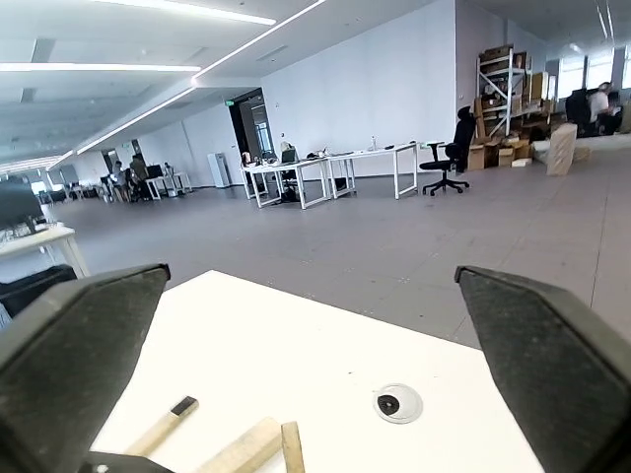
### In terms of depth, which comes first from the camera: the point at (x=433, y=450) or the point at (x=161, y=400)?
point at (x=433, y=450)

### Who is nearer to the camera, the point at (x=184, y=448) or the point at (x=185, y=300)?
point at (x=184, y=448)

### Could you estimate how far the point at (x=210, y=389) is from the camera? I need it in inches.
17.3

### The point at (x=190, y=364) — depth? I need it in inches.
19.9

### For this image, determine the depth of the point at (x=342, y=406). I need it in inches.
14.2

